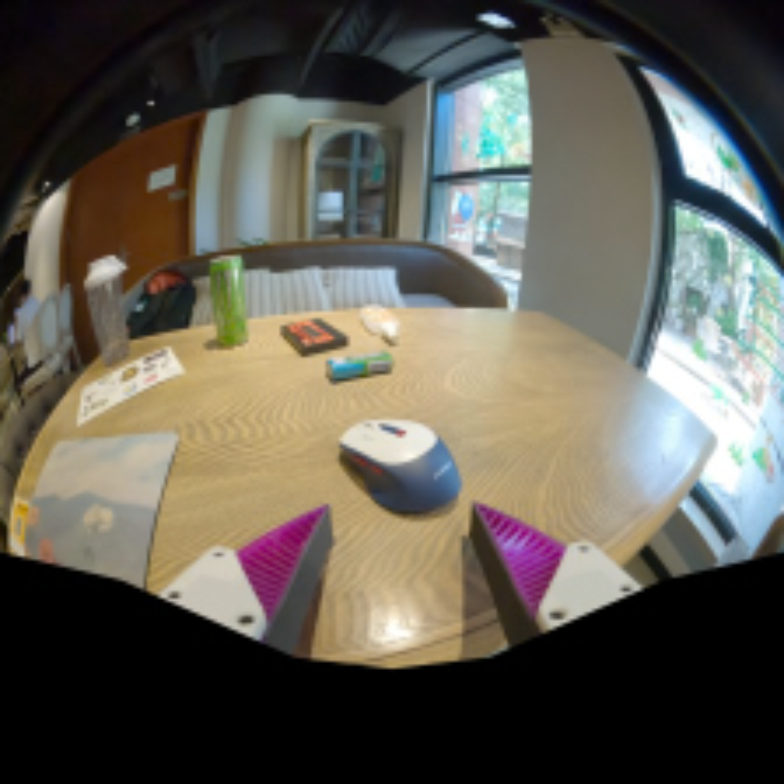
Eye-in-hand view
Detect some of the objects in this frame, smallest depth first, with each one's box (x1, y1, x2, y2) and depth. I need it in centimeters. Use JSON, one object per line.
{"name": "white plastic object", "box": [536, 542, 640, 630], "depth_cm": 6.9}
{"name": "white plastic object", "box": [161, 546, 266, 640], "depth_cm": 7.0}
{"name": "white and blue computer mouse", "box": [340, 420, 462, 511], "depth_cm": 21.4}
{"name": "green can", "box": [210, 256, 248, 346], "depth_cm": 40.6}
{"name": "black and red box", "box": [280, 318, 350, 357], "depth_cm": 46.5}
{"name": "white plastic object", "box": [360, 304, 399, 343], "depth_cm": 53.9}
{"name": "black backpack", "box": [126, 284, 196, 340], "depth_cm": 104.7}
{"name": "striped cushion", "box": [189, 266, 329, 326], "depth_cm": 116.8}
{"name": "striped cushion", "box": [329, 266, 406, 308], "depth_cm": 127.2}
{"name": "brown sofa", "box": [126, 238, 508, 312], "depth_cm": 151.5}
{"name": "wooden display cabinet", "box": [301, 122, 399, 238], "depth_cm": 207.9}

